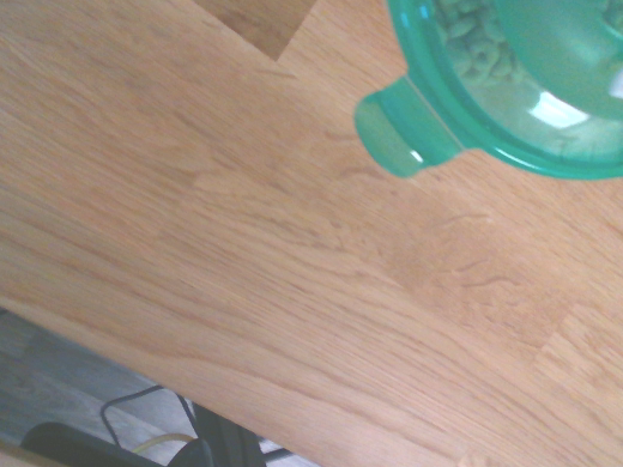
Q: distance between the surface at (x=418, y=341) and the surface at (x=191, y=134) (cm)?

Approx. 16 cm.

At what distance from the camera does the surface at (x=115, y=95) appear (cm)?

Approx. 30 cm.

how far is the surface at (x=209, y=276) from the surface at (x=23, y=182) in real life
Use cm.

Approx. 9 cm.

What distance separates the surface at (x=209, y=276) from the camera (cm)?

Approx. 34 cm.

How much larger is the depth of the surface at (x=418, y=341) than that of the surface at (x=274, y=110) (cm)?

Approx. 6 cm.

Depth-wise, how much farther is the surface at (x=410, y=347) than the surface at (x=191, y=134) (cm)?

Approx. 6 cm.

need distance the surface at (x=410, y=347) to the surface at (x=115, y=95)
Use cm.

Approx. 19 cm.

